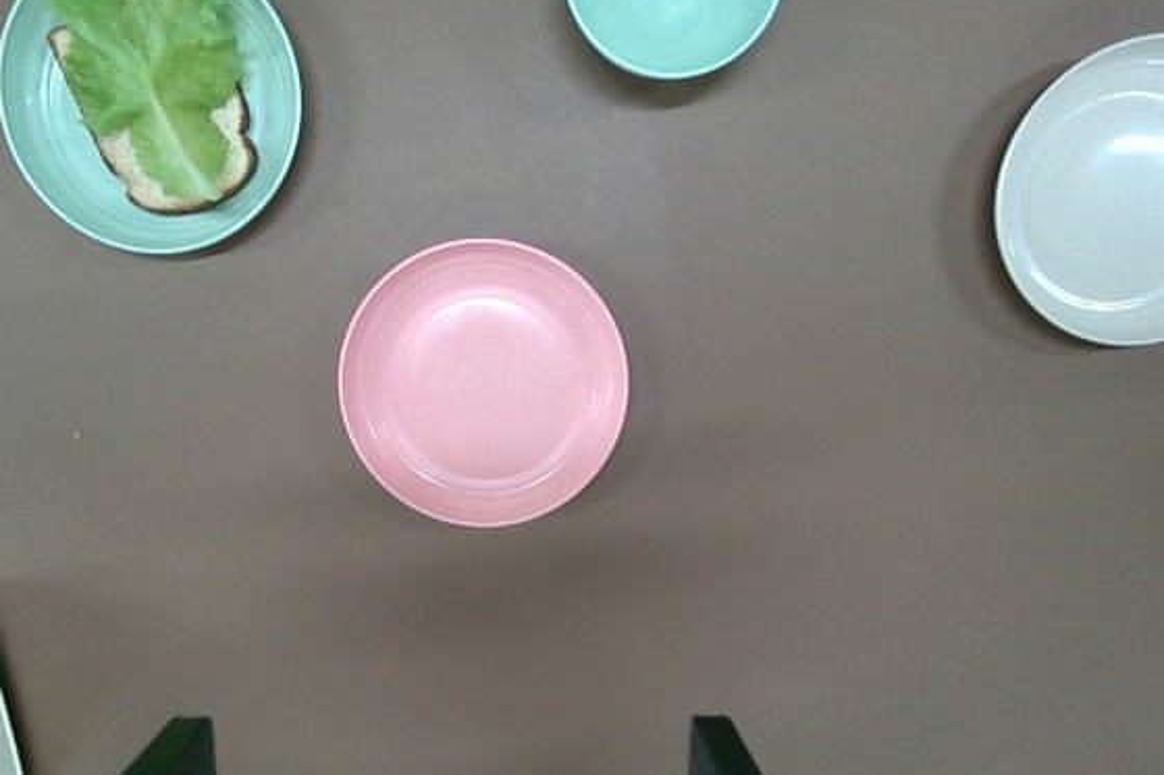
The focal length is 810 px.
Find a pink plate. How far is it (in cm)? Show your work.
Pixel: (483, 381)
Edge pixels: (339, 382), (626, 382)
Span in the image = 626 − 339 = 287 px
Real span ≈ 19.6 cm
Depth = focal length × real span / span in the image = 810 × 19.6 / 287 = 55.3 cm
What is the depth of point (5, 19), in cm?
53.9
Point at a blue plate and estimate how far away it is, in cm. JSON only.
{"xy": [672, 1], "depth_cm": 51.9}
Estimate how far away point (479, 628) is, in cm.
60.3
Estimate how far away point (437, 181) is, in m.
0.551
